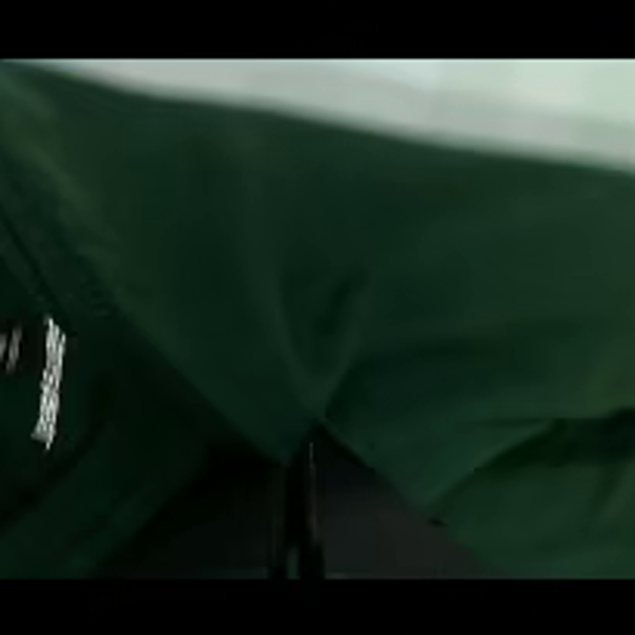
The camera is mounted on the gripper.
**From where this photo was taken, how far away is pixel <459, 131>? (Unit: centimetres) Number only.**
26.9

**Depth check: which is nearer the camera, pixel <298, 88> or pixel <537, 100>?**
pixel <298, 88>

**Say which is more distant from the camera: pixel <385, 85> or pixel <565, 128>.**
pixel <565, 128>

